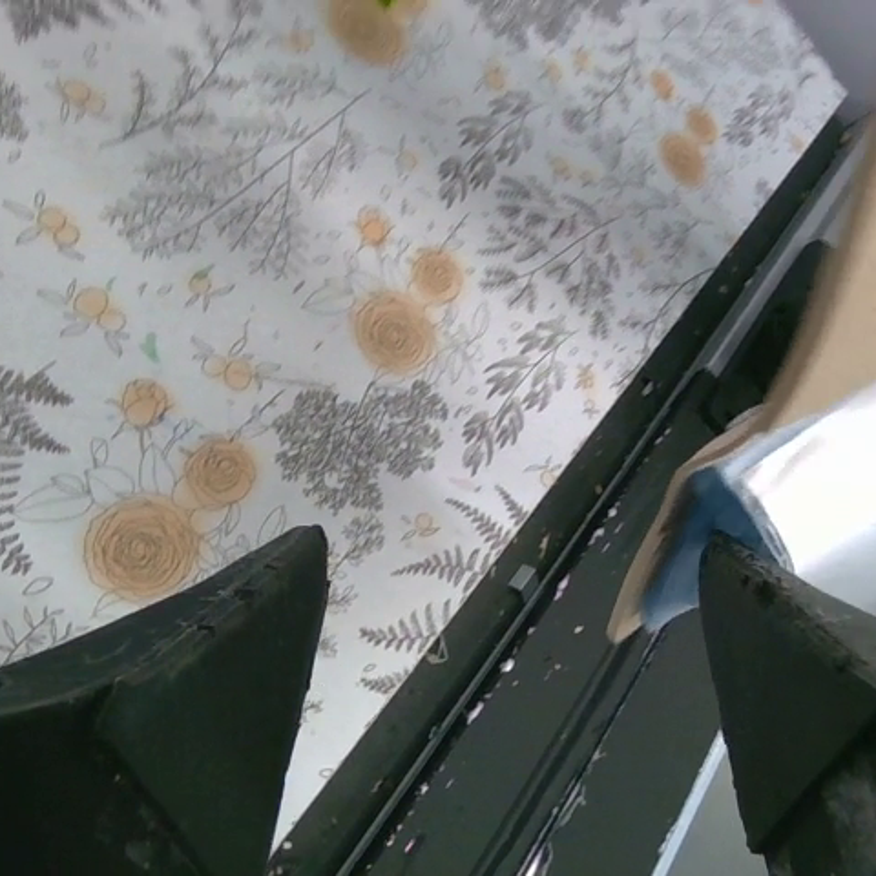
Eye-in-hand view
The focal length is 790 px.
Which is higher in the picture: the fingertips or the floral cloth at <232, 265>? the floral cloth at <232, 265>
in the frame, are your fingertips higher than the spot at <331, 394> no
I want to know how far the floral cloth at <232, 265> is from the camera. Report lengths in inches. 13.4 inches
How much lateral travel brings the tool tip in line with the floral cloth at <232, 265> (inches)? 4.8 inches to the left
